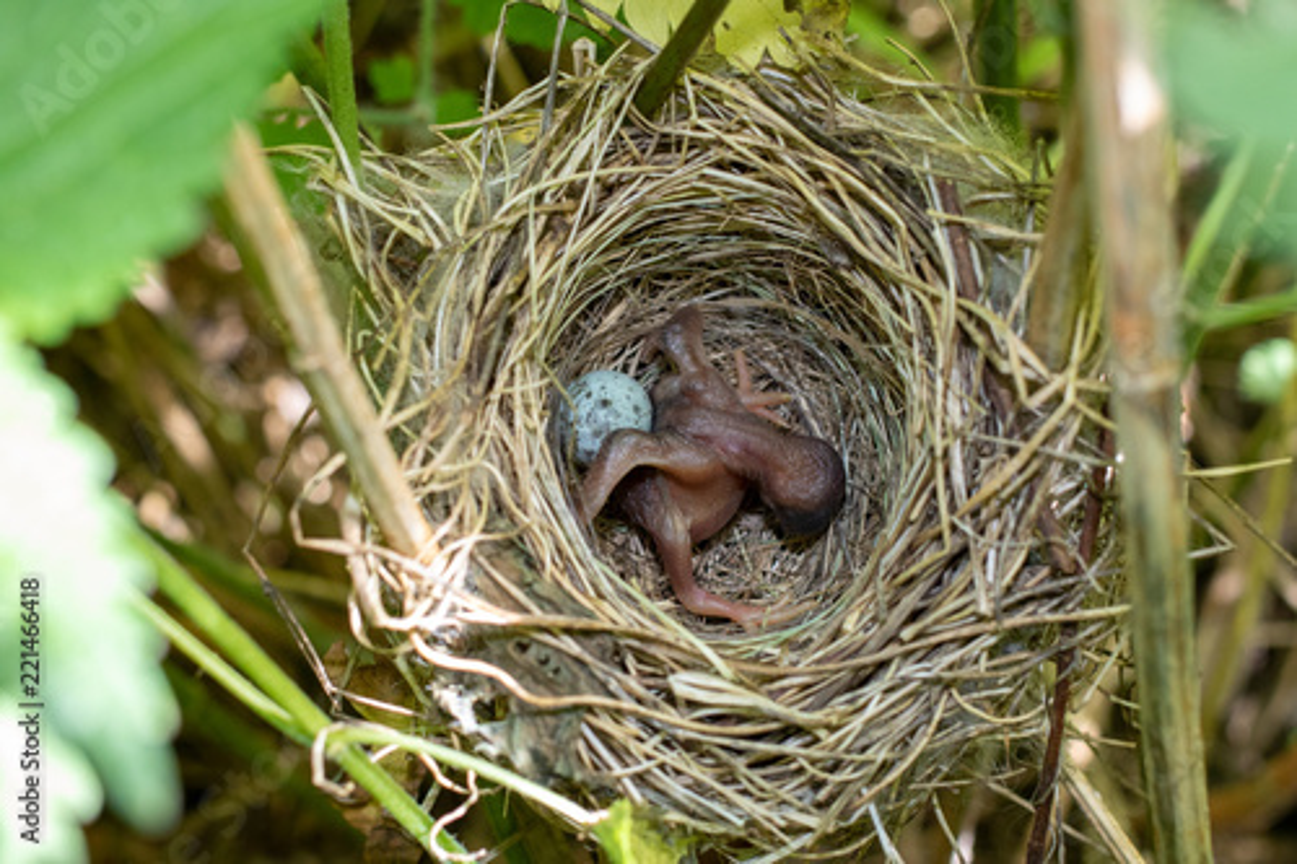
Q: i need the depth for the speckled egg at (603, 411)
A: 24.8 centimeters.
